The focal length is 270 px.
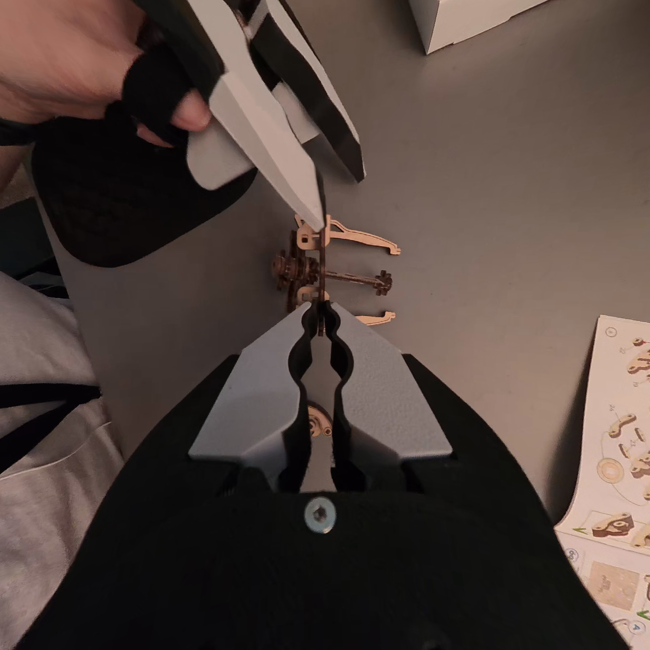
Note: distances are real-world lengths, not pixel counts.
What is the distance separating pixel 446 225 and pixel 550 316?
0.094m

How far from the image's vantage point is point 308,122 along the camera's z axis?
174 mm

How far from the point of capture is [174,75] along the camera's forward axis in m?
0.107

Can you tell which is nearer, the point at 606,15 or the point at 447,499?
the point at 447,499

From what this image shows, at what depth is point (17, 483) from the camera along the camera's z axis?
0.164 m

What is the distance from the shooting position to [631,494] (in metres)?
0.171

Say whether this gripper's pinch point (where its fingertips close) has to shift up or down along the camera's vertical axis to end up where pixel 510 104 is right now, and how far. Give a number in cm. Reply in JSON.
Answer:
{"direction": "up", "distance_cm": 13.8}

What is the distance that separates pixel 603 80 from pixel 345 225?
7.49 inches

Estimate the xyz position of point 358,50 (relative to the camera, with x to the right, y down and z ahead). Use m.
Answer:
(0.025, -0.202, 0.201)

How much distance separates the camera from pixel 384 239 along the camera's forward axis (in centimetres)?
19.4

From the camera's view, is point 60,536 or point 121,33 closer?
point 121,33

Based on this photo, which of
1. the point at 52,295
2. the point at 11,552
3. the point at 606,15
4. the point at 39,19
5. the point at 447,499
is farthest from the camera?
the point at 52,295

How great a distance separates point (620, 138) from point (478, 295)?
0.133m

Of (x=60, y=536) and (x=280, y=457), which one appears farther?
(x=60, y=536)

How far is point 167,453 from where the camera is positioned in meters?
0.065

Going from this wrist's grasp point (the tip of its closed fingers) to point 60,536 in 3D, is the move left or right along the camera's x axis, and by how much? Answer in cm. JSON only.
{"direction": "left", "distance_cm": 16.4}

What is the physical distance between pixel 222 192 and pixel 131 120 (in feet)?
0.302

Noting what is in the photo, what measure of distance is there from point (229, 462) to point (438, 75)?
26.7 cm

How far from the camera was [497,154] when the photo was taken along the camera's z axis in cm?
19.0

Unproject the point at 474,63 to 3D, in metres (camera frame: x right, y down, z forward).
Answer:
(0.104, -0.183, 0.190)

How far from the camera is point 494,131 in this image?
190mm

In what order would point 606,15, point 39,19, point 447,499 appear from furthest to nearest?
point 606,15 → point 39,19 → point 447,499

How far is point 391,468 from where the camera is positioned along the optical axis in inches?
2.41

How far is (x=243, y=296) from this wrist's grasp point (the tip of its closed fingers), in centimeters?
9.1

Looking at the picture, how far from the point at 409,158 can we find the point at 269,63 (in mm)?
106

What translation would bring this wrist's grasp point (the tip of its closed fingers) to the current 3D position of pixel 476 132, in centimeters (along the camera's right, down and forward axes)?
(10.8, -12.2, 3.8)

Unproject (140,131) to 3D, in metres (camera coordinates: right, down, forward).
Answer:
(-0.110, -0.115, 0.162)
